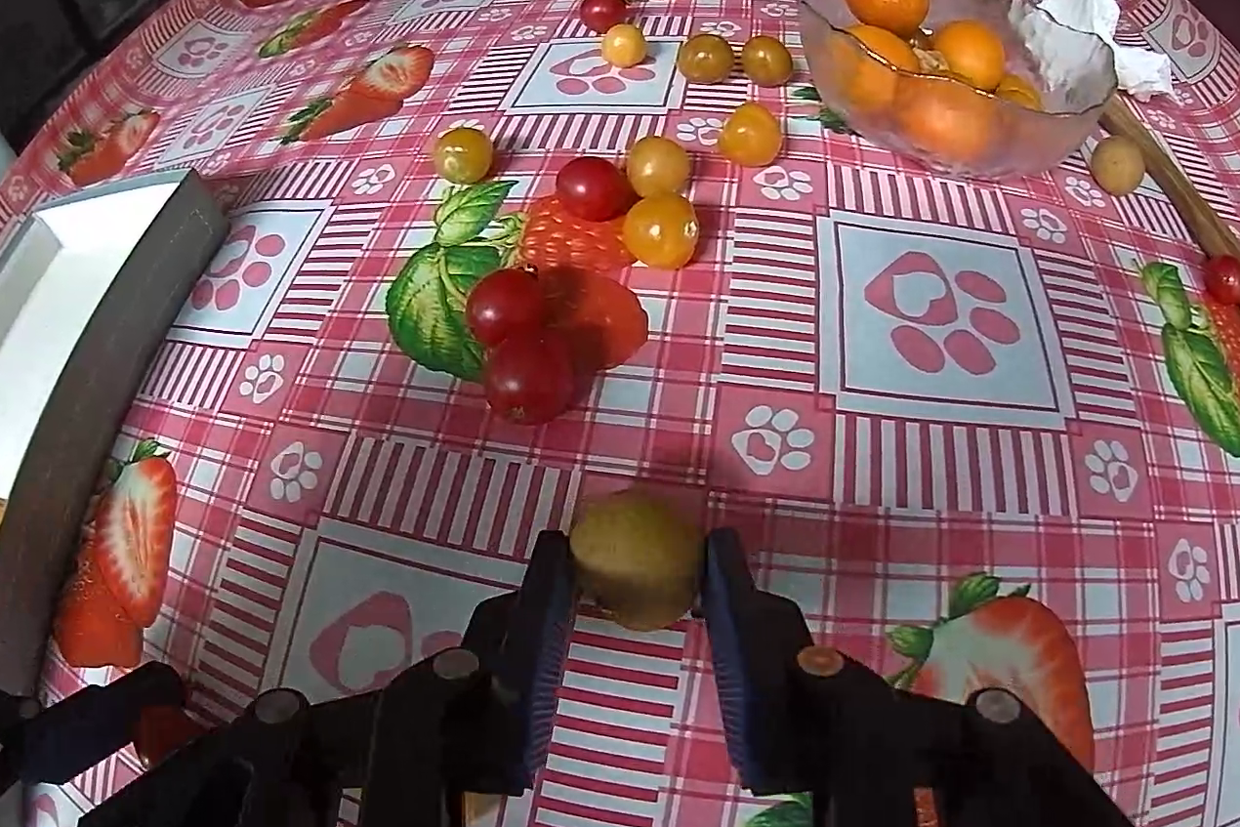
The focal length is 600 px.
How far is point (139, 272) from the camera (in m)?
0.164
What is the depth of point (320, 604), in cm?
13.1
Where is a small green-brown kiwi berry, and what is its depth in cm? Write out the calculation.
Position in the image: (637, 560)
Endpoints: (636, 489), (636, 630)
Size in pixels = 630 − 489 = 141 px
Real size ≈ 2.8 cm
Distance from the camera = focal length × real size / size in pixels = 600 × 2.8 / 141 = 11.9 cm
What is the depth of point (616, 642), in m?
0.122
